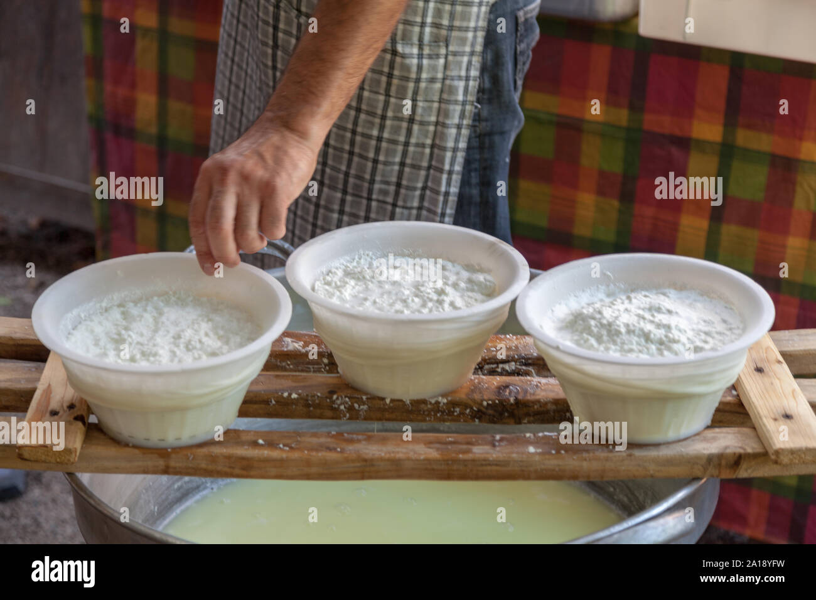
real distance pixel (215, 284) to the white bowl with curds @ (633, 378): 35.6 centimeters.
pixel (407, 58) camera depth: 137.8 centimeters.
pixel (86, 312)–pixel (407, 58) distance: 44.4 centimeters.
sensor-to-white bowl with curds @ (633, 378) distance: 102.6 centimeters.
sensor-to-pixel (182, 348) distance: 106.2 centimeters.
estimated depth of pixel (86, 312): 111.8 centimeters.
